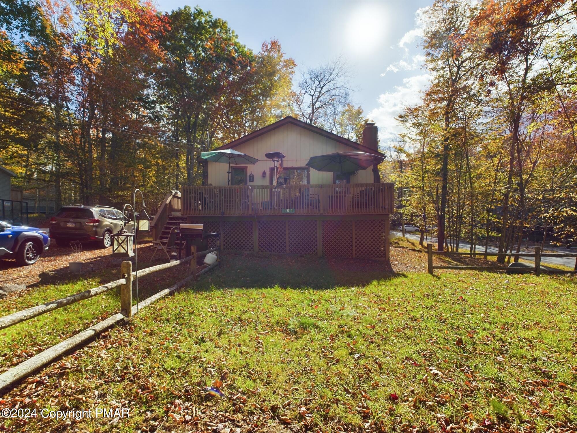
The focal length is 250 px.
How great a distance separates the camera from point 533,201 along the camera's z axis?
41.7 ft

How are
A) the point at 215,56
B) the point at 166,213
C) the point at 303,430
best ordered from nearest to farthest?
1. the point at 303,430
2. the point at 166,213
3. the point at 215,56

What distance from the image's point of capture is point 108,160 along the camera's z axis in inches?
763

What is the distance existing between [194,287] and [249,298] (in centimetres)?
163

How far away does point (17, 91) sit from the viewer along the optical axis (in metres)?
16.5

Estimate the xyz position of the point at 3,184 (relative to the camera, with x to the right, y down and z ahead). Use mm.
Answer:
(-23800, -2639, 21297)

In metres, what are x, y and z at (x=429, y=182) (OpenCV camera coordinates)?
(11.43, -2.77, 20.62)

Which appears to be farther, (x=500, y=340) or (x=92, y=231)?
(x=92, y=231)

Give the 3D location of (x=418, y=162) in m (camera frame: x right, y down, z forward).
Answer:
(11.30, -4.69, 22.22)

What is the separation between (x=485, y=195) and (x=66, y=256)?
70.8ft

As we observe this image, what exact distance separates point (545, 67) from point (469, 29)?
6.52m

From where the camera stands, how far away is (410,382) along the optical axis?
3.09 m

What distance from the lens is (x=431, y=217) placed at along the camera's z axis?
2167 cm

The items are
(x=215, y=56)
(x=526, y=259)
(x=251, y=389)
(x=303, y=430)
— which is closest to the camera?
(x=303, y=430)

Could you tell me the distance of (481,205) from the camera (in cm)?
1652

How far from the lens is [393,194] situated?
1081 centimetres

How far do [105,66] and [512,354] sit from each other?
24.5m

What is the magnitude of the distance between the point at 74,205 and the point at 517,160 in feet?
69.8

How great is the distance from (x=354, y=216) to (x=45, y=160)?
2309cm

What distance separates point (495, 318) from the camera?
496 cm

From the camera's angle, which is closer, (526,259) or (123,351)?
(123,351)

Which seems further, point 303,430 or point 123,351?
point 123,351

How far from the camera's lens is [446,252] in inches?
350
